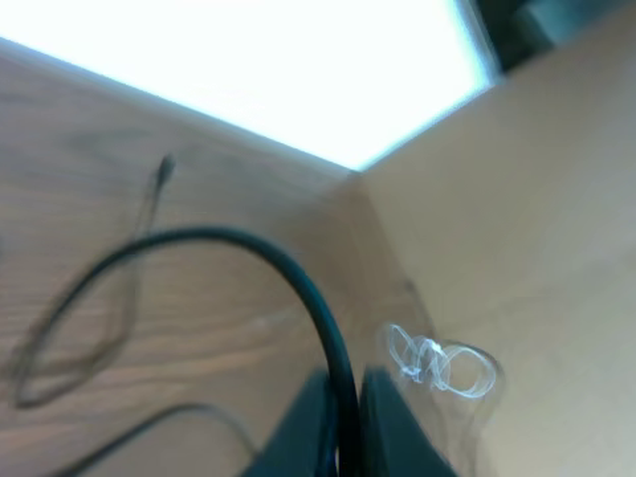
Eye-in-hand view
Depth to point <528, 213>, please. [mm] 834 millimetres
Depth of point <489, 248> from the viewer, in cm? 87.1 centimetres
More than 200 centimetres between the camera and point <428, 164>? no
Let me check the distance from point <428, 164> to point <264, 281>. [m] 0.557 metres
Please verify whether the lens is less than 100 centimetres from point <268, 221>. yes
